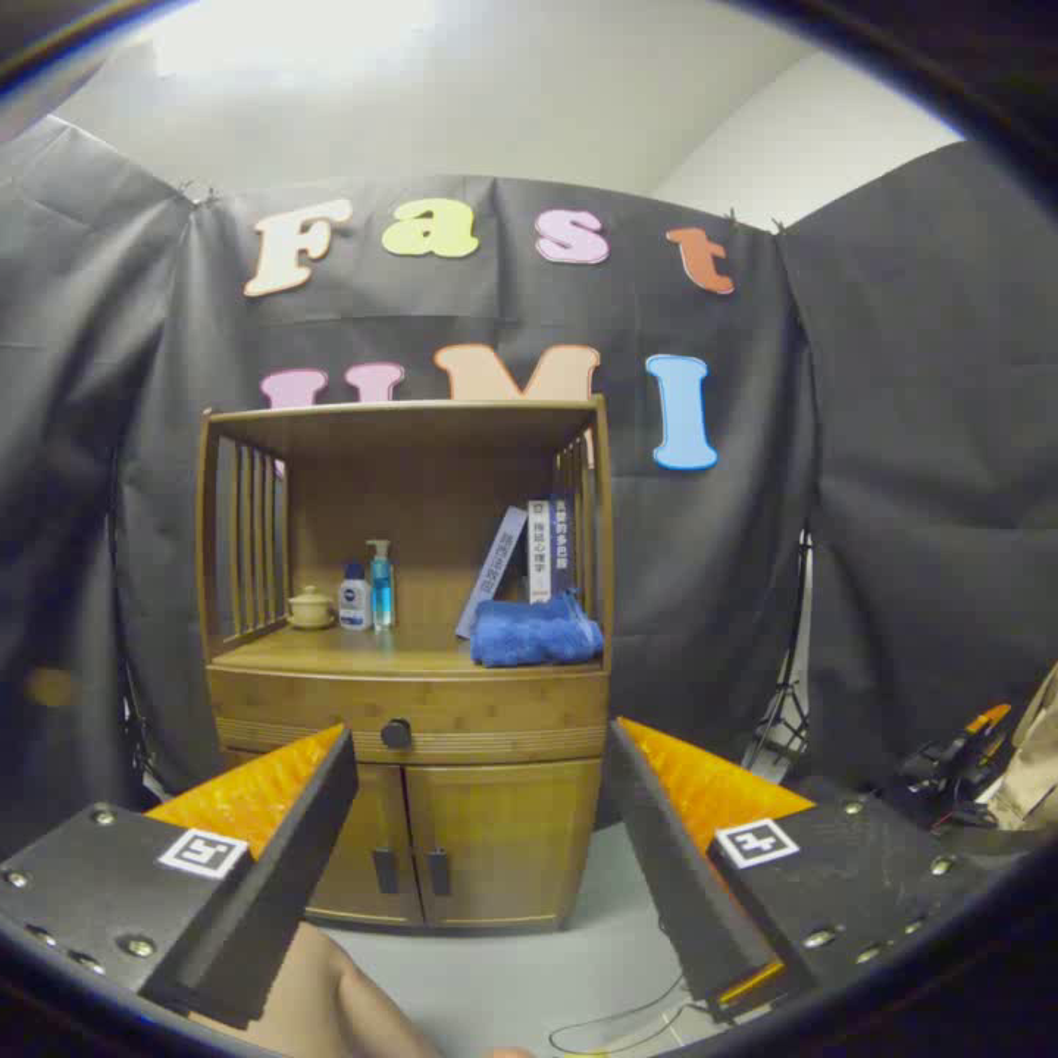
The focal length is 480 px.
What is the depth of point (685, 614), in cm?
100.1
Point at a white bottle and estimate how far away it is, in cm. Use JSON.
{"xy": [356, 600], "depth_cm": 85.6}
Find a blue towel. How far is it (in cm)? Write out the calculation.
Pixel: (532, 634)
Edges: (474, 633), (599, 626)
Span in pixels = √((599 − 474)² + (633 − 626)²) = 125 px
Actual span ≈ 16.2 cm
Distance = focal length × actual span ÷ span in pixels = 480 × 16.2 ÷ 125 = 62.2 cm
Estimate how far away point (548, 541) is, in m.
0.781
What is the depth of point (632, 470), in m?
0.991
